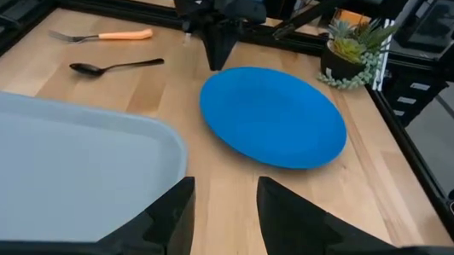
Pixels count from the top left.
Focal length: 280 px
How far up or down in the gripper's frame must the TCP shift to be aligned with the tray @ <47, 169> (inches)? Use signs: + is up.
-3.7
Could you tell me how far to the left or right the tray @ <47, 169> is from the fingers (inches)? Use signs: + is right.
-8.0
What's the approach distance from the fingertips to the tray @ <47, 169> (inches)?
8.4
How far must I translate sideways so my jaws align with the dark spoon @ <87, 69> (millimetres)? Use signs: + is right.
-207
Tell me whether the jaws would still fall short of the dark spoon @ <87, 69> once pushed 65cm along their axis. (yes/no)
No.
